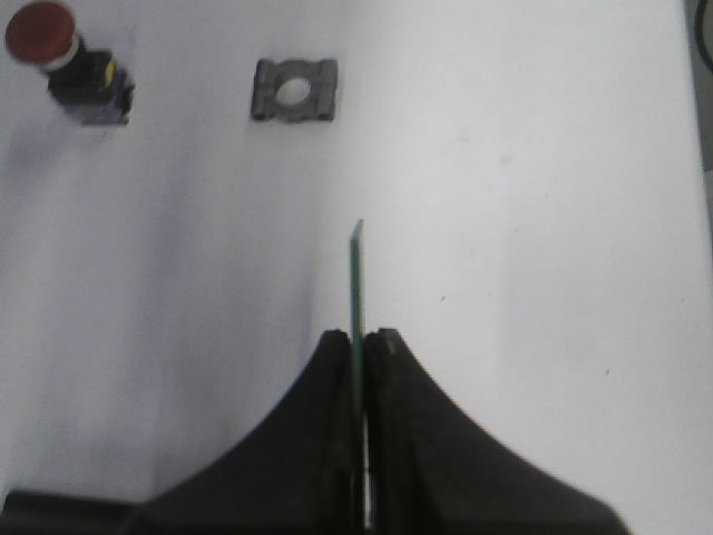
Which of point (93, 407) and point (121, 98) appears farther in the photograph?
point (121, 98)

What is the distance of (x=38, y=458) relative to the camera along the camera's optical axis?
0.303 metres

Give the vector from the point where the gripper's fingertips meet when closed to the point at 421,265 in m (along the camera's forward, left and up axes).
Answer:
(0.199, -0.037, 0.021)

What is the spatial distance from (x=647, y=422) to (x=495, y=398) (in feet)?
0.249

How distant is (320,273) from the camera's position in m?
0.320

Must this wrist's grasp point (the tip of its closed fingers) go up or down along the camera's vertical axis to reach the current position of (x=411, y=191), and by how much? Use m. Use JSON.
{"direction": "up", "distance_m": 0.065}

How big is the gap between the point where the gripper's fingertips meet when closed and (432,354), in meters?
0.191

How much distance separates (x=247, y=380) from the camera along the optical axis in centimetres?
30.6

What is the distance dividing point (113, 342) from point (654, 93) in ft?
1.153

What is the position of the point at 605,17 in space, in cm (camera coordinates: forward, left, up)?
(35.1, -15.7, 14.4)

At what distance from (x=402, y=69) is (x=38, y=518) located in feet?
1.060

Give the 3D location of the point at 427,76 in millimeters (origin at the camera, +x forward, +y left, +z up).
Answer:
(351, -45, 107)

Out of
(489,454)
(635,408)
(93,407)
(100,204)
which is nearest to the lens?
(489,454)

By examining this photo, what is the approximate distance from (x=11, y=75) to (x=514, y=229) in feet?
1.138

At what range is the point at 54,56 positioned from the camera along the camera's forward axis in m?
0.294

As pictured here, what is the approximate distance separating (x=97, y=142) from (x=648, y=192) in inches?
13.29

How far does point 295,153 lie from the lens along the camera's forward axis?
0.343 meters

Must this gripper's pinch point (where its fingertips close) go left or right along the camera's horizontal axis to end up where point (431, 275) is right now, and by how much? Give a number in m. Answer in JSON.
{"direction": "right", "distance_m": 0.043}

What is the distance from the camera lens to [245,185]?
0.340m

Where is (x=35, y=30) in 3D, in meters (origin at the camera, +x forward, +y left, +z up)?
(0.294, 0.171, 0.113)

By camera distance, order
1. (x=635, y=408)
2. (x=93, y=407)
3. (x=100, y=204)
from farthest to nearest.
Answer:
(x=100, y=204), (x=93, y=407), (x=635, y=408)

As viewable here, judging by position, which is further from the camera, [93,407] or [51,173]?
[51,173]

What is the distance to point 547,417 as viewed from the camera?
287 mm

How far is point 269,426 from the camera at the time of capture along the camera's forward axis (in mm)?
75

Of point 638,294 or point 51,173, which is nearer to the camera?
point 638,294

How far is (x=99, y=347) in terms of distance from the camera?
12.53 inches

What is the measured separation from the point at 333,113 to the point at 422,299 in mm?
130
